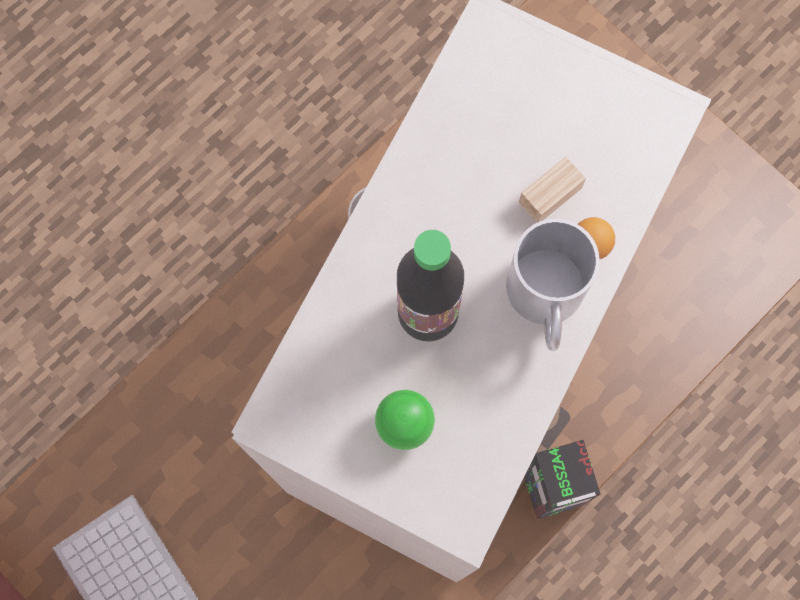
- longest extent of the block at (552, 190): 0.2 feet
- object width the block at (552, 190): 0.1 feet
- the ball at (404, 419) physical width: 0.2 feet
